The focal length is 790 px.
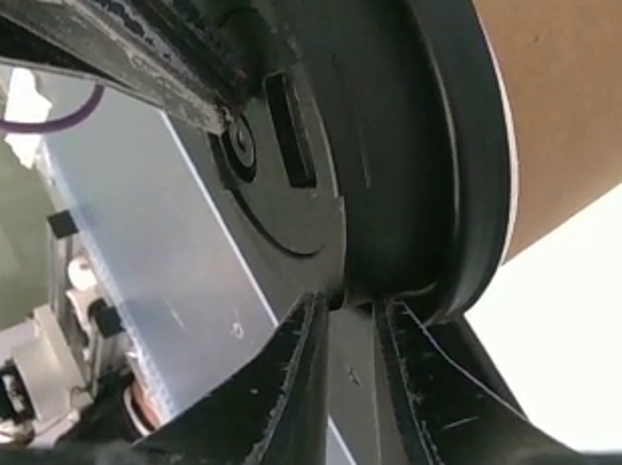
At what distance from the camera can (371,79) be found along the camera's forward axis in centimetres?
11.9

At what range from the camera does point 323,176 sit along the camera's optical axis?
0.414 feet

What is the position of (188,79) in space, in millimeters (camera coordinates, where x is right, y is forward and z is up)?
(-22, 141, 27)

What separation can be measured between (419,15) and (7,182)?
72.56 inches

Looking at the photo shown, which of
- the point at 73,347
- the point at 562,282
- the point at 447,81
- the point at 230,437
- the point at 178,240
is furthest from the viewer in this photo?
the point at 73,347

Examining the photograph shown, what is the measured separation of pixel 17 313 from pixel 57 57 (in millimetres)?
2093

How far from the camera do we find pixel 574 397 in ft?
0.879

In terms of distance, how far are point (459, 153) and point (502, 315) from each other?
0.595 feet

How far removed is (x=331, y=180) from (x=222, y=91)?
0.111ft

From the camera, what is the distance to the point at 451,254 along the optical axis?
127 mm

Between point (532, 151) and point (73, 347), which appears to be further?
point (73, 347)

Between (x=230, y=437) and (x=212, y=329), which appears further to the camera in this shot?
(x=212, y=329)

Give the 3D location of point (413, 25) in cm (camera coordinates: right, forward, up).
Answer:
(1.6, 11.8, 3.1)

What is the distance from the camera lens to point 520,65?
0.123 meters

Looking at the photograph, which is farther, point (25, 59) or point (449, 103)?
point (25, 59)

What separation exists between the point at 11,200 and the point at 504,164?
1880 mm

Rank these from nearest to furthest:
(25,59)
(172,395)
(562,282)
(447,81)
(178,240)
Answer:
1. (447,81)
2. (25,59)
3. (562,282)
4. (178,240)
5. (172,395)

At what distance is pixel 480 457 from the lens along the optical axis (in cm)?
7.3

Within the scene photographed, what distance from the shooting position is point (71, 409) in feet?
3.490

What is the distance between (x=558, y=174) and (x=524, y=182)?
0.010 m

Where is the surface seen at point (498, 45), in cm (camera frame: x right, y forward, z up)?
(2.9, 12.0, 2.9)

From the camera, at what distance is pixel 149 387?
32.36 inches

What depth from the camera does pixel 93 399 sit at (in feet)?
3.401
